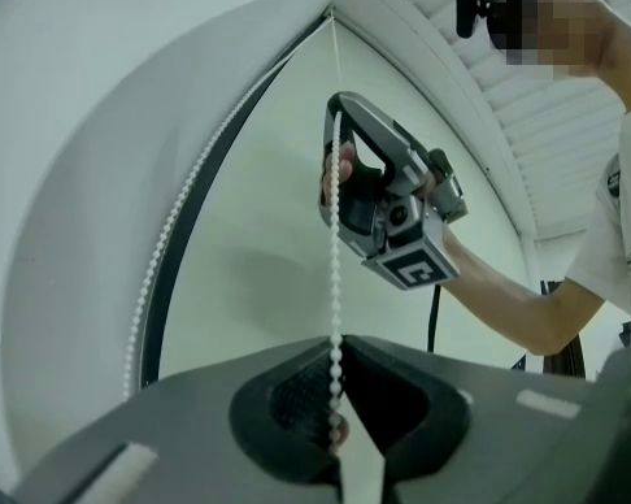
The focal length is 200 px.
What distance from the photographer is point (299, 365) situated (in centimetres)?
7.4

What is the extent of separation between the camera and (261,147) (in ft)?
1.07

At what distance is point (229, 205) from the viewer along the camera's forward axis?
0.938 ft

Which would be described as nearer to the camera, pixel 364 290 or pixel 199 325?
pixel 199 325

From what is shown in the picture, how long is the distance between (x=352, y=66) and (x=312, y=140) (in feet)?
1.71

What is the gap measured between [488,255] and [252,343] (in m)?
1.24

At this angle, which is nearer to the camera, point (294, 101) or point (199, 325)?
point (199, 325)

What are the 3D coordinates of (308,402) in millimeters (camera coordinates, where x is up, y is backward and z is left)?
(-67, -77, 5)

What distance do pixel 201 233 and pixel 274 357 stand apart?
24.0 cm

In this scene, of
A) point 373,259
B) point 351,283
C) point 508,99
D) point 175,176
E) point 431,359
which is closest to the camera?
point 431,359

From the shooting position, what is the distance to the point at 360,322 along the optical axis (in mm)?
346

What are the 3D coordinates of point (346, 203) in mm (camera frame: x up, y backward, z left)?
(44, -173, -27)

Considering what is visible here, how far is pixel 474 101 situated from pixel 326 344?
170.3 centimetres

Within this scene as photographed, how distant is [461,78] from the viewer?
764 mm

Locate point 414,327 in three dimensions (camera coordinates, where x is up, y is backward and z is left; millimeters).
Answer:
(-187, -417, -233)

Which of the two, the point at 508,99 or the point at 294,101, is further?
the point at 508,99

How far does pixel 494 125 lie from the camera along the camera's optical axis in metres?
0.99

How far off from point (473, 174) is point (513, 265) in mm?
1074

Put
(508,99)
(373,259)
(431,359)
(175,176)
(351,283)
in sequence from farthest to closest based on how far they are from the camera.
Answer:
(508,99) > (351,283) > (175,176) > (373,259) > (431,359)

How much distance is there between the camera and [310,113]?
401 mm

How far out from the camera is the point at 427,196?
0.15 metres

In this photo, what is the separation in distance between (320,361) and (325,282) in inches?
9.83

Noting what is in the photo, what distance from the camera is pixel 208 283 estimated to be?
25.2 centimetres
